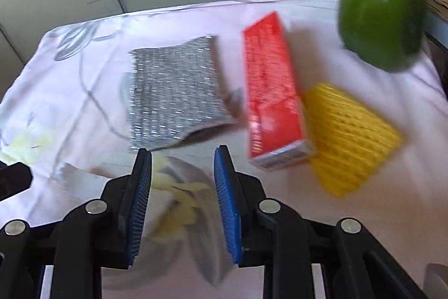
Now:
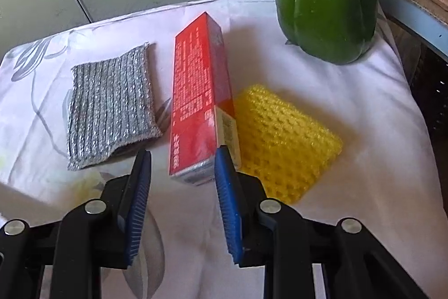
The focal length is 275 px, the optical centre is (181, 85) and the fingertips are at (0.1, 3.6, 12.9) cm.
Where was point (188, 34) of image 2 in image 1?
[258, 29]
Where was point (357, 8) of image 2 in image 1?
[410, 23]
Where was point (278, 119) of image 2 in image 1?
[346, 114]
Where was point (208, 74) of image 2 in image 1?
[287, 68]
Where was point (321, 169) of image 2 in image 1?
[381, 161]
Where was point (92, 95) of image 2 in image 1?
[156, 80]
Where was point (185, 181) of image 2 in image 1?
[262, 165]
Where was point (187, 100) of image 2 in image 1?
[264, 90]
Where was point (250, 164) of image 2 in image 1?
[321, 152]
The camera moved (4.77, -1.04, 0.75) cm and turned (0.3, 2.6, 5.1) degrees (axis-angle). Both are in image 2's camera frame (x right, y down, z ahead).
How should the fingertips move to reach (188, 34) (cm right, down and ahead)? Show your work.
Same point in image 1: (258, 29)
Lens distortion: small
Corrected for the turn = (258, 29) rotated by (-0.3, -2.6, -5.1) degrees = (240, 25)
Parallax in x = 240 − 188 = 52 px
Pixels from centre = 240 − 181 = 59 px
Depth = (focal length × move right − pixels from centre × move ahead) ÷ parallax = (275 × 4.77 − 59 × 0.75) ÷ 52 = (1311.75 − 44.25) ÷ 52 = 1267.5 ÷ 52 = 24.4 cm
Right of the camera = (x − centre x) × depth ÷ focal length = (188 − 181) × 24.4 ÷ 275 = 0.6 cm
Down from the camera = (y − centre y) × depth ÷ focal length = (34 − 85) × 24.4 ÷ 275 = -4.5 cm
Offset = (right, down, depth) − fingertips = (0.6, -4.5, 24.4) − (0.1, 3.6, 12.9) = (0.5, -8.1, 11.5) cm
Would closing now pinch that exact spot? no
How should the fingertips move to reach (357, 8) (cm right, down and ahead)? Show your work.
Same point in image 1: (410, 23)
Lens distortion: too large to triangulate
Estimated depth ≈ 15.5 cm
Right of the camera ≈ 12.1 cm
Down from the camera ≈ -5.3 cm
Offset = (right, down, depth) − fingertips = (12.1, -5.3, 15.5) − (0.1, 3.6, 12.9) = (12.0, -8.9, 2.6) cm
Would closing now pinch that exact spot? no
